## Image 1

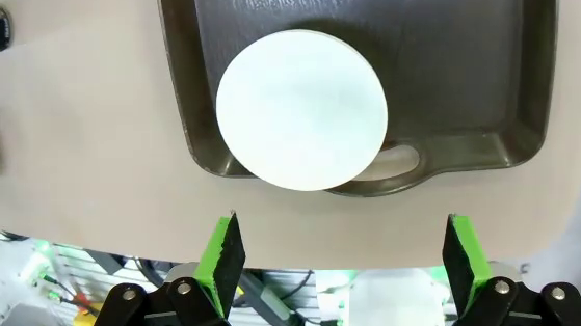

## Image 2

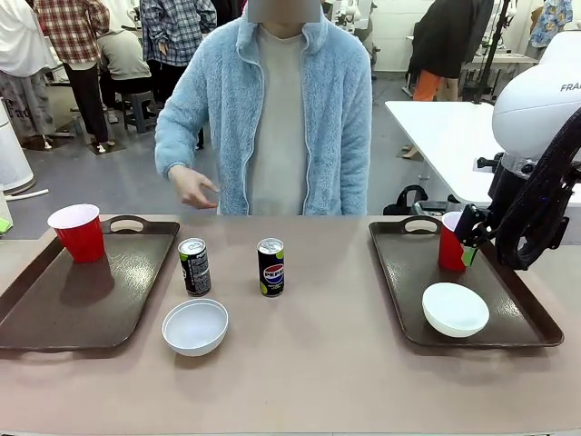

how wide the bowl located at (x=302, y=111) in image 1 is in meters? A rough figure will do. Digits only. 0.11
